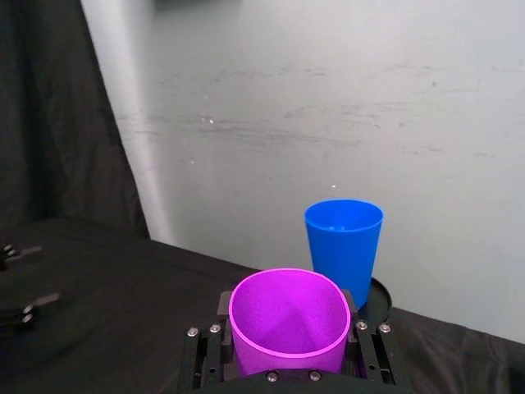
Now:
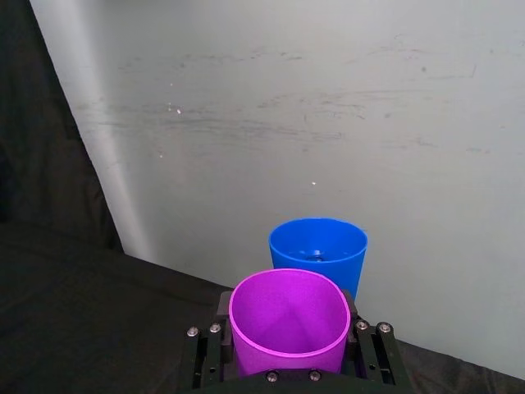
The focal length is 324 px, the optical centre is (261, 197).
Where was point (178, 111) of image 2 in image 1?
[211, 121]
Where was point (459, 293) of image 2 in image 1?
[470, 290]
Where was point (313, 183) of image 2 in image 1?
[333, 186]
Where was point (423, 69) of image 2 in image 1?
[433, 83]
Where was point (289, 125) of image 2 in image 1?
[312, 133]
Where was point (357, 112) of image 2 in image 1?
[374, 122]
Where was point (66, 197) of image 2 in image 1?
[107, 197]
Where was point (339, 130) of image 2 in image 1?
[357, 138]
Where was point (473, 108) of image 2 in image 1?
[479, 118]
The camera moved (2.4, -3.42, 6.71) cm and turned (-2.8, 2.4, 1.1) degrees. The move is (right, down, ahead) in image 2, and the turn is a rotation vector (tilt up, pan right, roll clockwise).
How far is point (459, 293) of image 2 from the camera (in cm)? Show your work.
In image 1: (470, 290)
Lens distortion: small
Corrected for the turn = (470, 290) rotated by (2.8, -2.4, -1.1) degrees = (450, 267)
Shift in y = 267 - 293 = -26 px
Pixels from centre = 267 - 197 = 70 px
Depth = (focal length * move down - pixels from centre * move ahead) / shift = (324 * (-3.42) - 70 * 6.71) / (-26) = (-1108.08 - 469.7) / (-26) = -1577.78 / (-26) = 60.7 cm
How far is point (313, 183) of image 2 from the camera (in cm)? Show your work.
In image 1: (333, 186)
Lens distortion: small
Corrected for the turn = (333, 186) rotated by (2.8, -2.4, -1.1) degrees = (319, 169)
Shift in y = 169 - 183 = -14 px
Pixels from centre = 169 - 197 = -28 px
Depth = (focal length * move down - pixels from centre * move ahead) / shift = (324 * (-3.42) - (-28) * 6.71) / (-14) = (-1108.08 - (-187.88)) / (-14) = -920.2 / (-14) = 65.7 cm
